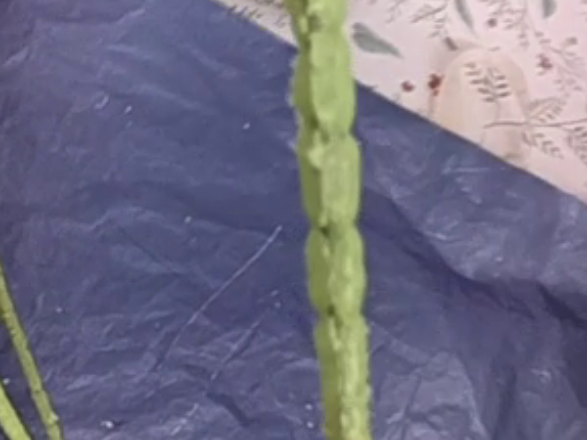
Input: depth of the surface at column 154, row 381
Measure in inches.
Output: approximately 9.9 in
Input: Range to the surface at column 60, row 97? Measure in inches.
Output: approximately 10.5 in
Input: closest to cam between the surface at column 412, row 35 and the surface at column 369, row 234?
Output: the surface at column 369, row 234
